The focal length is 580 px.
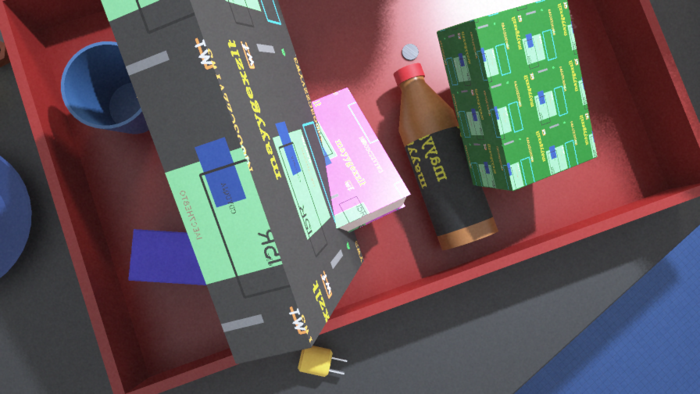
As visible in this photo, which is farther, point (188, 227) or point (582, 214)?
point (582, 214)

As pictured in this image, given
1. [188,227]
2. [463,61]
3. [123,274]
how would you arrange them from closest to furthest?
[188,227], [463,61], [123,274]

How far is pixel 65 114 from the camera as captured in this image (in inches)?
23.82

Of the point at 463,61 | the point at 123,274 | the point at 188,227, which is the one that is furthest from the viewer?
the point at 123,274

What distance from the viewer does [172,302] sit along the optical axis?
0.59m

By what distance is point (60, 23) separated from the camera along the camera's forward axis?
0.62 metres

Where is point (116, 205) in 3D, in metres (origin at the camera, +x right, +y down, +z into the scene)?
(-0.242, 0.009, 0.601)

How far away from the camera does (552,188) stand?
0.62 m

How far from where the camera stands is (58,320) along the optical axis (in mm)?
590

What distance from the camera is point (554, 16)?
505mm

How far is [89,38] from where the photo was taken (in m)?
0.62

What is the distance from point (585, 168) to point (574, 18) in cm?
16.8

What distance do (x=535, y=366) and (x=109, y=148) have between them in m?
0.50

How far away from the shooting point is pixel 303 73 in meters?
0.62

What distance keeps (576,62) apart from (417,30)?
183 millimetres

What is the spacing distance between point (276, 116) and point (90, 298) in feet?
0.80

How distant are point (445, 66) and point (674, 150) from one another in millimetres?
262

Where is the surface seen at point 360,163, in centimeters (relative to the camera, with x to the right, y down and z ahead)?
(1.0, -3.1, 54.7)

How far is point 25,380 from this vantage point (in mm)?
583

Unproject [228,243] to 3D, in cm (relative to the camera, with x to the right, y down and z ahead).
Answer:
(-8.2, 3.1, 39.1)

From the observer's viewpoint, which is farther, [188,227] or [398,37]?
[398,37]

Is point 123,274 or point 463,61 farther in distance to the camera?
point 123,274

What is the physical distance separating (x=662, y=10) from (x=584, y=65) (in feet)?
0.37
